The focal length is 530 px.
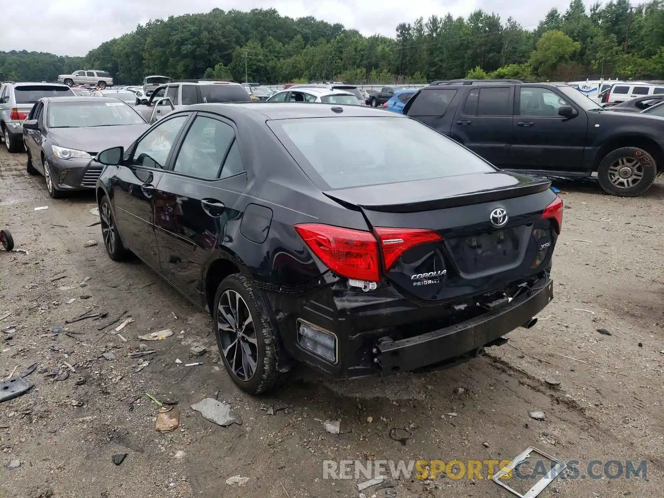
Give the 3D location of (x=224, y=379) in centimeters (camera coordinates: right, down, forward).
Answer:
(-71, 87, 352)

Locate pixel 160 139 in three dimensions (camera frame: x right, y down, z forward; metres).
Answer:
(-1.46, -0.93, 4.49)

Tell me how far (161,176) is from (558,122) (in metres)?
7.26

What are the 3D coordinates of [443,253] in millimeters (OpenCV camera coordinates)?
(543, 21, 2590)

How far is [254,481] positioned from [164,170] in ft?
8.16

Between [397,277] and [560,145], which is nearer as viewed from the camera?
[397,277]

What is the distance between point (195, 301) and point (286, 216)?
4.66ft

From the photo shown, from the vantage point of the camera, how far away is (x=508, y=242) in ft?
9.48

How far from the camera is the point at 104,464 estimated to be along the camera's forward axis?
273 cm

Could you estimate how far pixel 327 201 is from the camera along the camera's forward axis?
2652mm

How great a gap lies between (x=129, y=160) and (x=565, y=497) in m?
4.25

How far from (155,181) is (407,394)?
2.49 m

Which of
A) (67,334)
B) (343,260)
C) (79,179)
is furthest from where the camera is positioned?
(79,179)

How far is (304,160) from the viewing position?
3.04 metres

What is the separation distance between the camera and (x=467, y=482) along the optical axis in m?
2.60

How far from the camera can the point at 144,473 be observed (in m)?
2.67

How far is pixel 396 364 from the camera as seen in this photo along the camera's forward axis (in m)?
2.56

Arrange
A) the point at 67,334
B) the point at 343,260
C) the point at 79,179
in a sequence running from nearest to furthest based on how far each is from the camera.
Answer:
1. the point at 343,260
2. the point at 67,334
3. the point at 79,179

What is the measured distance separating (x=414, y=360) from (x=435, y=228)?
2.12 ft

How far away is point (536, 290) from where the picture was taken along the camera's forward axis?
10.3 ft

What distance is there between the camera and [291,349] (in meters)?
2.84

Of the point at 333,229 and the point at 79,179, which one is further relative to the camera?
the point at 79,179

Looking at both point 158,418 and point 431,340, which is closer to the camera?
point 431,340
